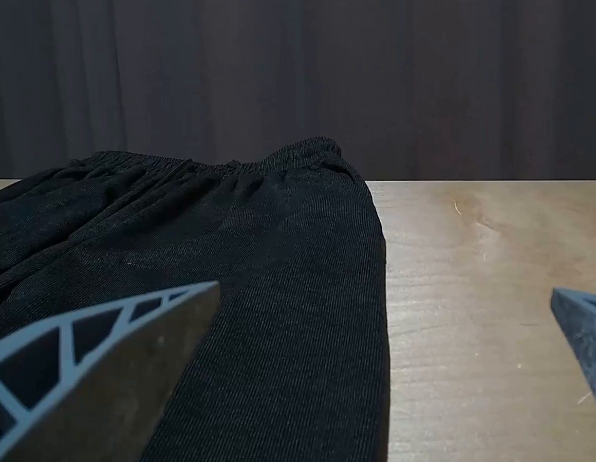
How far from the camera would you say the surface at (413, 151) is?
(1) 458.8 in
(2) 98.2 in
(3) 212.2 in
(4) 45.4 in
4

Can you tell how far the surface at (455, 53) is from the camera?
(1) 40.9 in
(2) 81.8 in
1

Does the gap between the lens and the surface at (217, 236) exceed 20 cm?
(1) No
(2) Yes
2

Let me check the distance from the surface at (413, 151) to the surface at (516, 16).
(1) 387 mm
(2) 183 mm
1

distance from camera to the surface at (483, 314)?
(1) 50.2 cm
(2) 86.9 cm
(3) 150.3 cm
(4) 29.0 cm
4

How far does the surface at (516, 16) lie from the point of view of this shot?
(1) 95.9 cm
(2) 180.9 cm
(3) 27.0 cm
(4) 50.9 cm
1

